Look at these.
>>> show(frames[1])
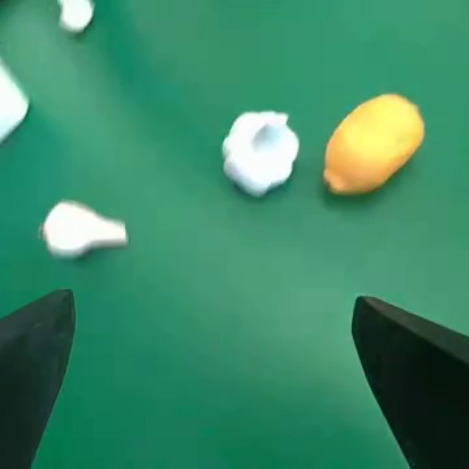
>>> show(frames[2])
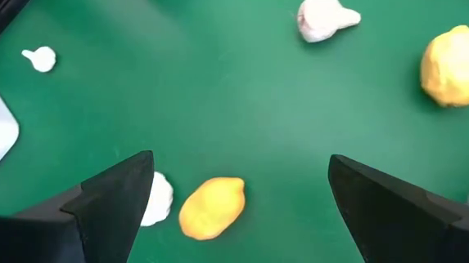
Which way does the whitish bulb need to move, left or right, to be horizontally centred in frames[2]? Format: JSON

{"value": "left"}

